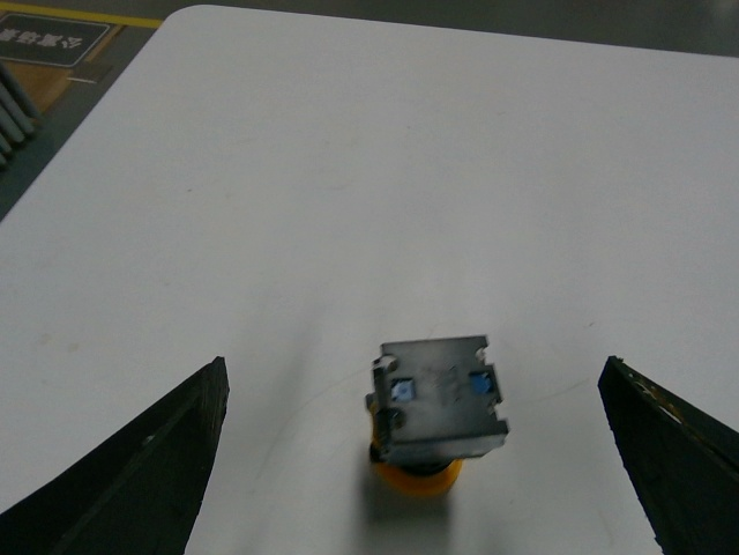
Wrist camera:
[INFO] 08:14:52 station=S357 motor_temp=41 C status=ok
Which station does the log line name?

S357

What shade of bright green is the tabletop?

It's white, not green.

How far does the spot at pixel (555, 272) lie from the point of view of this shot? [cm] Just the number.

25

What's the distance to the point at (439, 409) from the camera position? [cm] Just the number.

11

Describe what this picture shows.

A small dark square part with blue spots and an orange round piece beneath it sits on a white table between two black gripper fingers.

I want to know how far the spot at pixel (161, 163) is from the camera. [cm] Just the number.

30

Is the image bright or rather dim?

Rather dim.

Need depth of the spot at pixel (60, 363) from the camera. [cm] Just the number.

21

